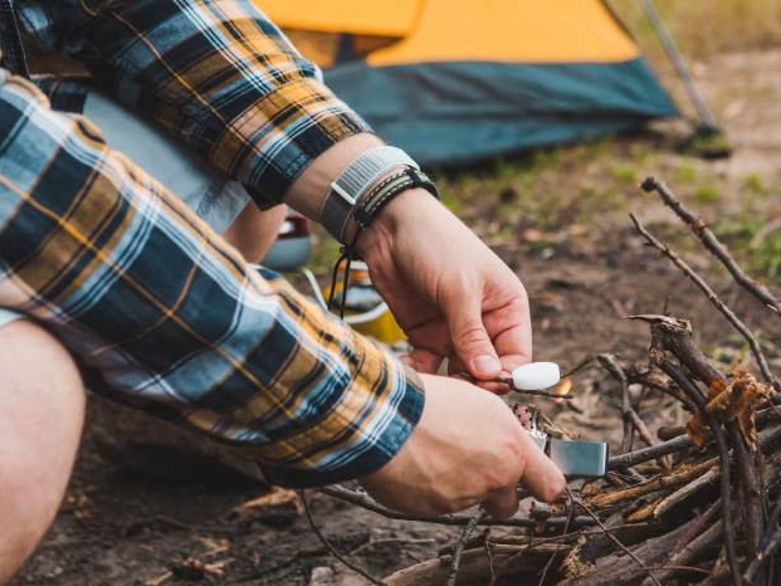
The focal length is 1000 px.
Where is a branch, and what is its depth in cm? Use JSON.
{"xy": [440, 519], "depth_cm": 57.0}
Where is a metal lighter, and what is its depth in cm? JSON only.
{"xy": [565, 448], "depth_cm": 53.2}
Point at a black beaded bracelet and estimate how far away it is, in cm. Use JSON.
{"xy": [370, 215], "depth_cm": 60.9}
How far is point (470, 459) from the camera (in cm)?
47.0
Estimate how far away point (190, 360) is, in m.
0.43
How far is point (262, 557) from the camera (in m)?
0.69
